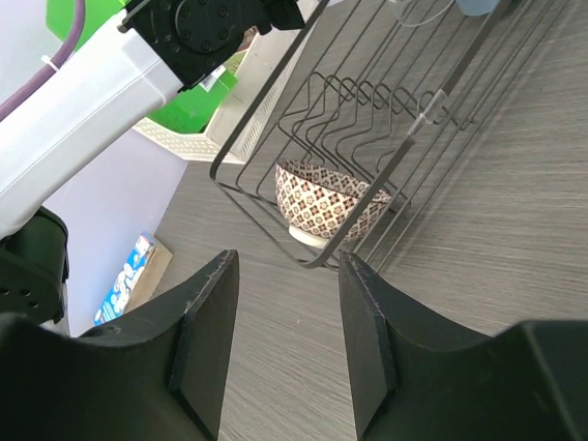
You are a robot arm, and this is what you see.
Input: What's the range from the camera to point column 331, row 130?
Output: about 0.548 meters
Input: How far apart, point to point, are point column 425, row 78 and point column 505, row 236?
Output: about 0.224 meters
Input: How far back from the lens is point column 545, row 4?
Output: about 0.390 meters
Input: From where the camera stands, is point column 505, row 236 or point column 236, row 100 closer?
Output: point column 505, row 236
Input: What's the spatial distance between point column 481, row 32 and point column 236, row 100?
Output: about 0.411 meters
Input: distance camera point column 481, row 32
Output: about 0.301 meters
